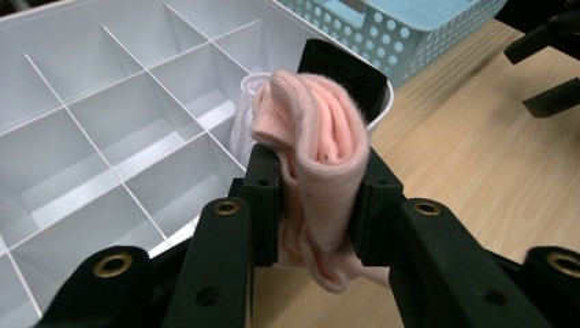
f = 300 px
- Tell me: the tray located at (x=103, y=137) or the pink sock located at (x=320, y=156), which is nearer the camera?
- the pink sock
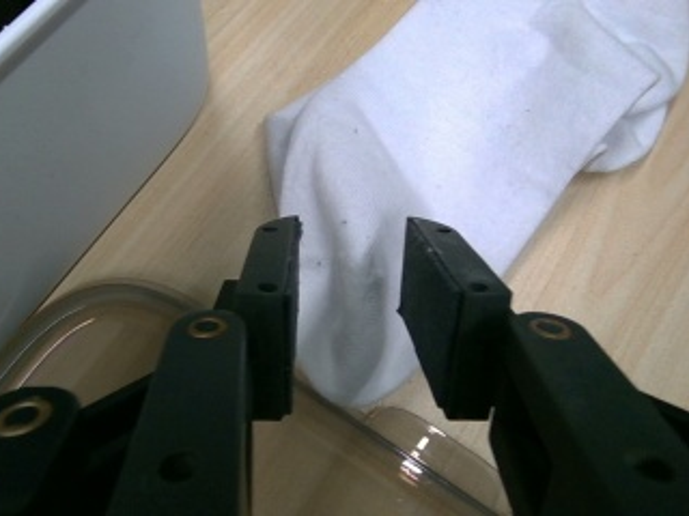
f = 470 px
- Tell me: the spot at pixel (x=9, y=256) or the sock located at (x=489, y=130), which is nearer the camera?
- the spot at pixel (x=9, y=256)
